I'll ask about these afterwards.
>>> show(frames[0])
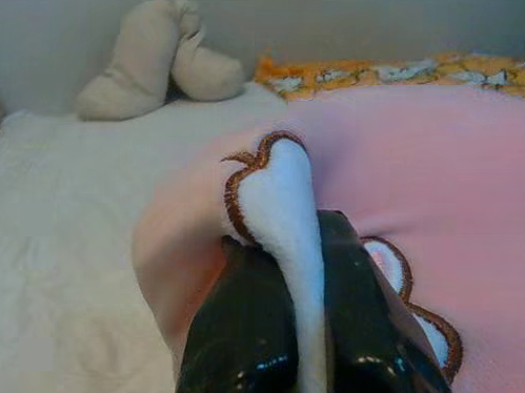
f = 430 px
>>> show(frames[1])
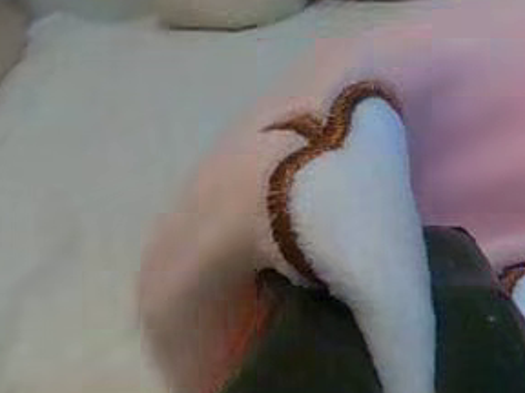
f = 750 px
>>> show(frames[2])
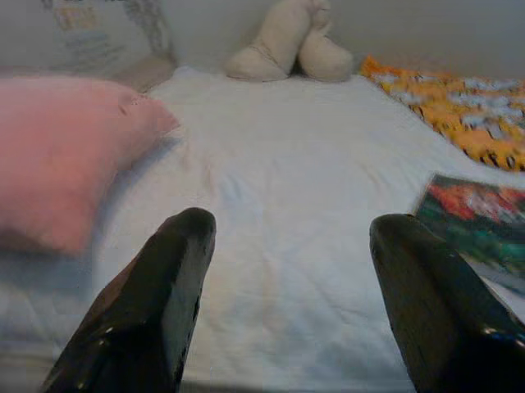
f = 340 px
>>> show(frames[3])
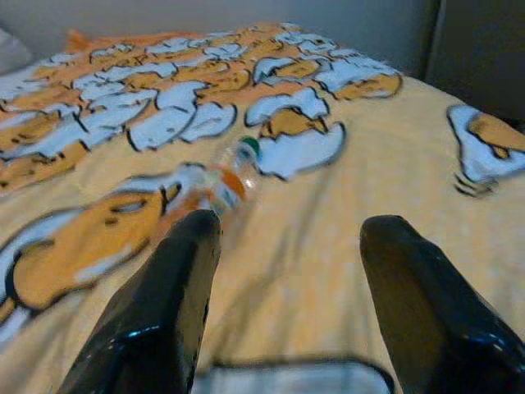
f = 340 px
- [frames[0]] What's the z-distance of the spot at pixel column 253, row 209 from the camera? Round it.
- about 7 cm
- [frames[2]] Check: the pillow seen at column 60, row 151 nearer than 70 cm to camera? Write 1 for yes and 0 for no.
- 1
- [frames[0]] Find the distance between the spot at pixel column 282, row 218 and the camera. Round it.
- about 7 cm
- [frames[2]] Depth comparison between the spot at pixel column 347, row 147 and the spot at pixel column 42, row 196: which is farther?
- the spot at pixel column 347, row 147
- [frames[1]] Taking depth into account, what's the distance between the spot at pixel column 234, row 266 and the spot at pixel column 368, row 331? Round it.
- about 2 cm
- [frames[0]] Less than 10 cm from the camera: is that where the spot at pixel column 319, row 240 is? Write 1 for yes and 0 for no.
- 1
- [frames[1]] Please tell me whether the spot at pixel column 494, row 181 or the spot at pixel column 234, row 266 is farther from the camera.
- the spot at pixel column 494, row 181
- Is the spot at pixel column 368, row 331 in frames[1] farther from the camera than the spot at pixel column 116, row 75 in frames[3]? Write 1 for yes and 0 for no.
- 0
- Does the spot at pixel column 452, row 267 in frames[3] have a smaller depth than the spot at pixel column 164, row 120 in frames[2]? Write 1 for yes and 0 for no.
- 1
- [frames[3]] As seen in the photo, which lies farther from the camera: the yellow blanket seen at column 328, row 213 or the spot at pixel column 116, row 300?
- the yellow blanket seen at column 328, row 213
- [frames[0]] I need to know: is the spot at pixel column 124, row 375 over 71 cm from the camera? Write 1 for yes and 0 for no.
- 0
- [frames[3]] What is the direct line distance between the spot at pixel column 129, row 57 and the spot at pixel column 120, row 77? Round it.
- about 19 cm
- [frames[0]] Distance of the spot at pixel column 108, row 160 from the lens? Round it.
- about 86 cm
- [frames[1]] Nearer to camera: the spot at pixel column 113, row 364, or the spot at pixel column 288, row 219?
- the spot at pixel column 288, row 219
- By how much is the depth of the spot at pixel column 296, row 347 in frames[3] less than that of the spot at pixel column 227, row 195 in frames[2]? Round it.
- 28 cm
